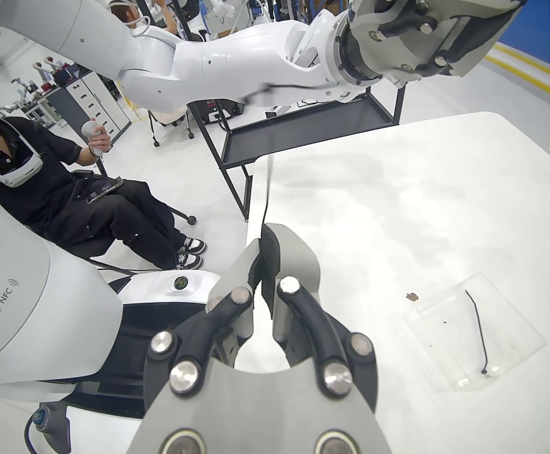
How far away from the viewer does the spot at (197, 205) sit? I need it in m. Around 1.352 metres.
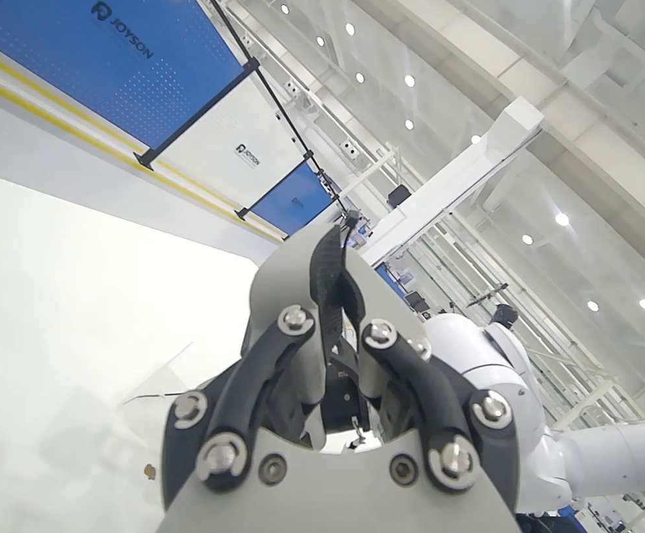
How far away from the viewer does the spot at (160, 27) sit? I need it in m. Around 1.568 metres.
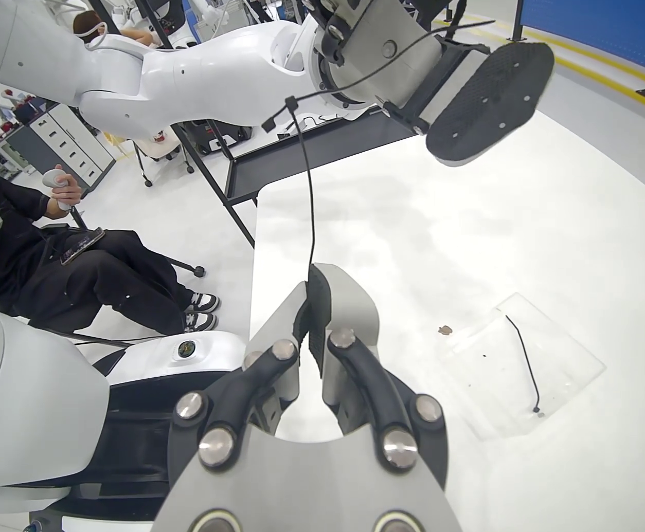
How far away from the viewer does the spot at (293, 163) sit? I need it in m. Around 0.848 metres.
